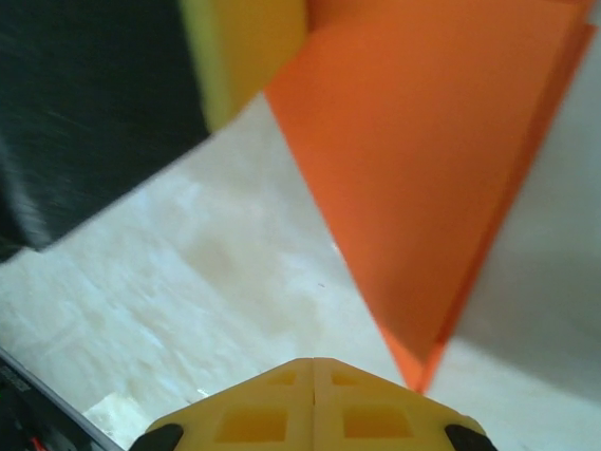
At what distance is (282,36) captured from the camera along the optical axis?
0.078 m

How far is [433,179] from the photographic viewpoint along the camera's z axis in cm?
8.8

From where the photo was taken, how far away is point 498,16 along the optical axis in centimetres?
7.1

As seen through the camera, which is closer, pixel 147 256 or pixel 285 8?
pixel 285 8

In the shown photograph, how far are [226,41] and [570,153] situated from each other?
6.2 centimetres

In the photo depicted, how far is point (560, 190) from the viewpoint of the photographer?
0.075 meters

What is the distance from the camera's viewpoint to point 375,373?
0.118 m

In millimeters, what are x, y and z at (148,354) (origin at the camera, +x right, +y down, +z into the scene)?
(-71, 60, 197)

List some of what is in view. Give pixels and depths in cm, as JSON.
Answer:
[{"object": "orange paper", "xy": [440, 154], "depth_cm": 8.5}]

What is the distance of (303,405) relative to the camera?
2.72 inches

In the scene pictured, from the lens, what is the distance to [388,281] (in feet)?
0.341

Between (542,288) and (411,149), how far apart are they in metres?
0.039

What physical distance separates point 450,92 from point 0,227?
0.081 metres

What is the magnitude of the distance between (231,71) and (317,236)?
57mm

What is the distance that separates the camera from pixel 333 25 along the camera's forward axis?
8.9 centimetres

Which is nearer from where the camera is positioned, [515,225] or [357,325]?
[515,225]

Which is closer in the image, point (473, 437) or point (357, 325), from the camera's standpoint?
point (473, 437)

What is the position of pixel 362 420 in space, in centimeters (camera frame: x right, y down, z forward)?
(1.1, 3.3, 7.1)
